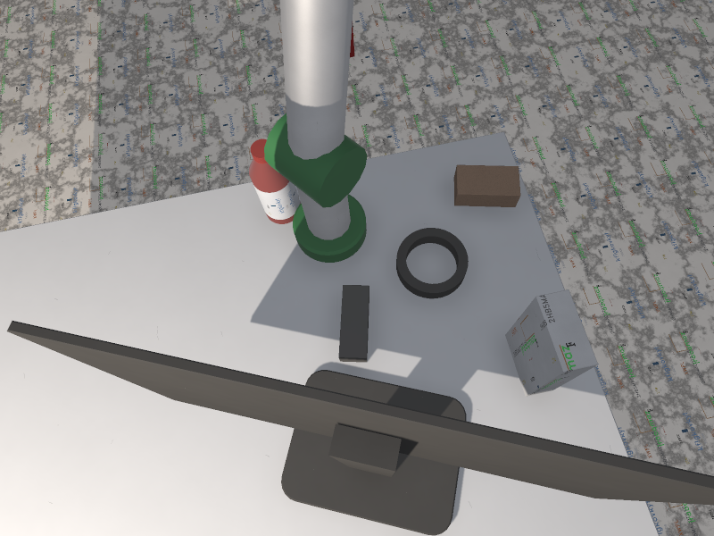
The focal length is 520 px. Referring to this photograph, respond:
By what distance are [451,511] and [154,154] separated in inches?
68.65

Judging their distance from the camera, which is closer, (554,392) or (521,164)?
(554,392)

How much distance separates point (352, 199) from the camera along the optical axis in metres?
0.792

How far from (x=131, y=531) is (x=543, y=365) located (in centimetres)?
55.2

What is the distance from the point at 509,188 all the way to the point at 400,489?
454 millimetres

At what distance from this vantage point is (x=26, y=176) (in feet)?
6.402

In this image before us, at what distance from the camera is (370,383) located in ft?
2.324

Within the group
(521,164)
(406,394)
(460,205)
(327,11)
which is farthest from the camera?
(521,164)

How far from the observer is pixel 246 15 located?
87.28 inches

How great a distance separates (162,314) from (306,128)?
390 mm

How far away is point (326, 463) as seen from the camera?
67.2 cm

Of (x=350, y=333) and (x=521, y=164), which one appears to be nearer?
(x=350, y=333)

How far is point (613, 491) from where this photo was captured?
45.0 centimetres

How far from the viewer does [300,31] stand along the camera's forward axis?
1.480 feet

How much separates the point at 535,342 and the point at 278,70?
179.6cm

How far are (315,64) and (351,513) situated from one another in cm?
52.0

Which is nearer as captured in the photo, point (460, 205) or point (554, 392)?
point (554, 392)

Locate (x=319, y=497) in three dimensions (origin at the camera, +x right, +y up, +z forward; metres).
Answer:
(-0.047, -0.288, 0.657)

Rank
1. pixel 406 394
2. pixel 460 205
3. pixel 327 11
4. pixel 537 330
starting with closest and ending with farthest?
pixel 327 11 → pixel 537 330 → pixel 406 394 → pixel 460 205

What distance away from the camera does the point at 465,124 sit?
76.60 inches

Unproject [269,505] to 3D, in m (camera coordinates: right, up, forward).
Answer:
(-0.112, -0.302, 0.665)

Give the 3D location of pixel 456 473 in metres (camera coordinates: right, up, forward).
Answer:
(0.126, -0.259, 0.660)

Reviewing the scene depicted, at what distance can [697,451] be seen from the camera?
1.475 m
